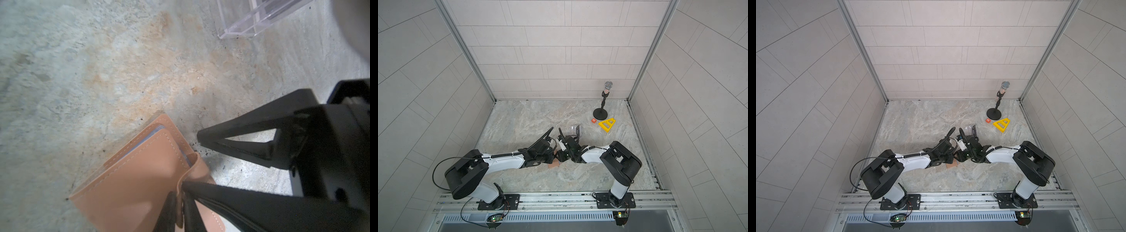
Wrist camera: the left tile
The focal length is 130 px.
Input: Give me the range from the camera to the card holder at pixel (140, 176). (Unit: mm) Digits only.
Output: 100
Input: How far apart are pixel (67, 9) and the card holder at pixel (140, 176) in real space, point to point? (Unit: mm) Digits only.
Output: 118
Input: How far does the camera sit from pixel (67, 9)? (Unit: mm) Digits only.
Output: 86
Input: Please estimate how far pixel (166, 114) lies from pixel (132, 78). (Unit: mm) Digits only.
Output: 37
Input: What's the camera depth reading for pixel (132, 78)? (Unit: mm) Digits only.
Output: 100
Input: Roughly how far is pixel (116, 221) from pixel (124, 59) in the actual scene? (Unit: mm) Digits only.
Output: 111
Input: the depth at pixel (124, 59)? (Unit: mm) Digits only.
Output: 98
